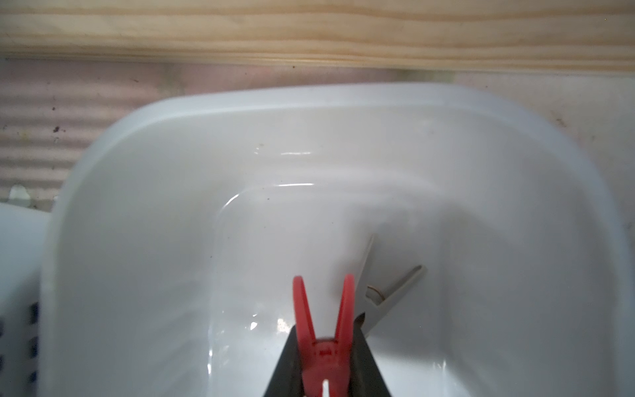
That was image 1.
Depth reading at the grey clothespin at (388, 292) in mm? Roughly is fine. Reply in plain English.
Roughly 116 millimetres from the viewpoint.
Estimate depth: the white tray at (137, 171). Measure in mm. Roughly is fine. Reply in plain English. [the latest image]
76 millimetres, roughly.
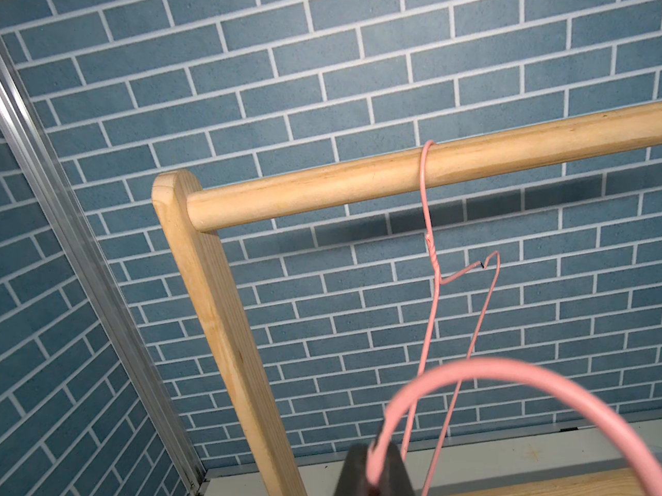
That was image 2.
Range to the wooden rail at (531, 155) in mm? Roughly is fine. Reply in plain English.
Looks like 229 millimetres.
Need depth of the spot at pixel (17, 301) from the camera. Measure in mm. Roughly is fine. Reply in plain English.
The depth is 524 millimetres.
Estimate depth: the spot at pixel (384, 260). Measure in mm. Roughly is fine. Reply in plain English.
Close to 577 millimetres.
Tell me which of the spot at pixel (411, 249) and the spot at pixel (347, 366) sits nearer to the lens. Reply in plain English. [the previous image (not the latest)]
The spot at pixel (347, 366) is closer to the camera.
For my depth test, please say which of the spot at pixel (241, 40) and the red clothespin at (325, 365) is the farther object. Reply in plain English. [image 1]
The spot at pixel (241, 40) sits farther back.
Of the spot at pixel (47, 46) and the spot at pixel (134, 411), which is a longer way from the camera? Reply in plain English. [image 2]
The spot at pixel (134, 411) is the farther one.
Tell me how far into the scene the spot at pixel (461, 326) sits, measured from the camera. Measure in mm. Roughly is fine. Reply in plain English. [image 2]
Maybe 602 millimetres.
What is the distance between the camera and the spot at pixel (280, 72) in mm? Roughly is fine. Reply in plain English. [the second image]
That's 498 millimetres.
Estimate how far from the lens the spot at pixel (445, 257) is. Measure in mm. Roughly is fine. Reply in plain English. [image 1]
About 112 millimetres from the camera.
